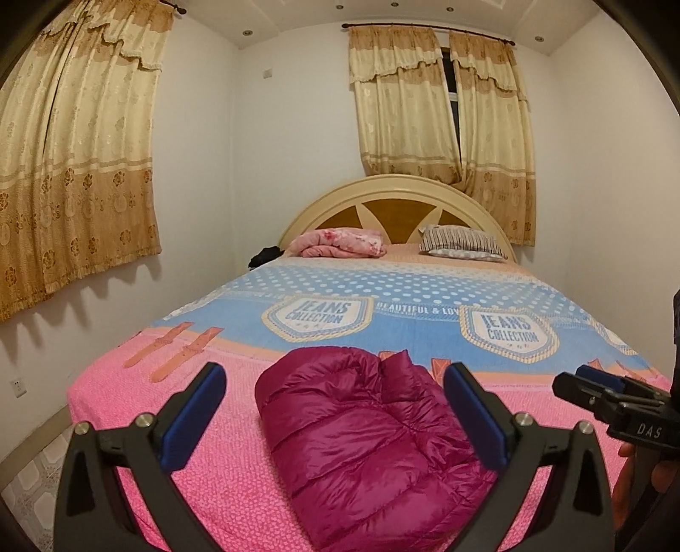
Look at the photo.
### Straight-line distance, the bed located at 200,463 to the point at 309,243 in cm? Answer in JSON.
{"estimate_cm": 140}

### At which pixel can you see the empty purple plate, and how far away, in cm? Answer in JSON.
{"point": null, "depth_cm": null}

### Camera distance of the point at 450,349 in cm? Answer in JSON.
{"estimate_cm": 54}

